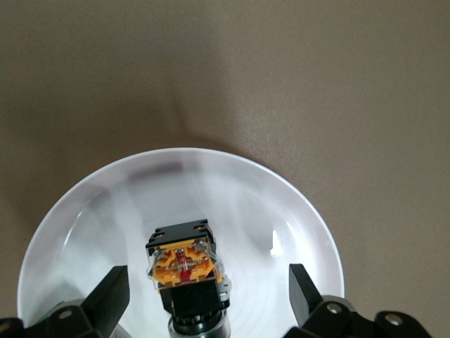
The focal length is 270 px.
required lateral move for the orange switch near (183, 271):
left
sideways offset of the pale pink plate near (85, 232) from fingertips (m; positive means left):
0.07
